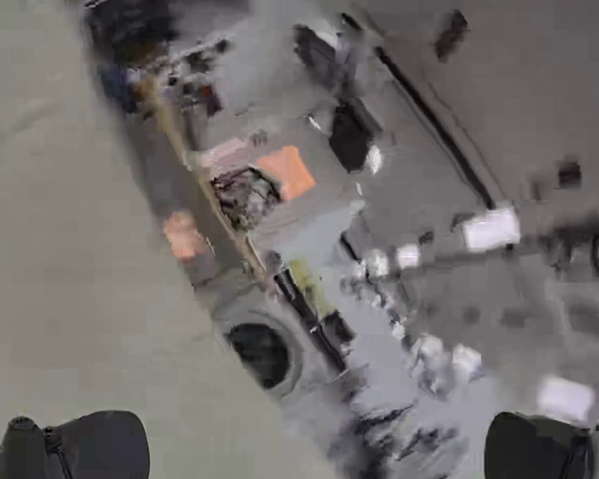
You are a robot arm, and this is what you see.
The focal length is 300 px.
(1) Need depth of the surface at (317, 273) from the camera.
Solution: Somewhere near 8058 mm.
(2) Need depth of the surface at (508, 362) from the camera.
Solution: Somewhere near 5625 mm.
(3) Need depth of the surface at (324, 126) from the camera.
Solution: Somewhere near 7000 mm.
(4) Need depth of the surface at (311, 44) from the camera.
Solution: Somewhere near 5282 mm.
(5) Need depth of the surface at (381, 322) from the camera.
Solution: Somewhere near 7719 mm.
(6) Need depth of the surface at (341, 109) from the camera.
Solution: Somewhere near 5555 mm.
